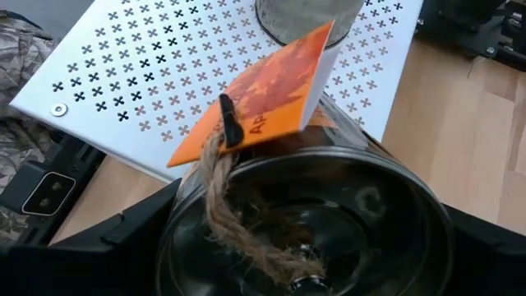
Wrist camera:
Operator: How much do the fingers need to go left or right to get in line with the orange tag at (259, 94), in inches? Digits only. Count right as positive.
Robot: -0.4
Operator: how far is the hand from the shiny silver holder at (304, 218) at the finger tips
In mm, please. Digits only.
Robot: 34
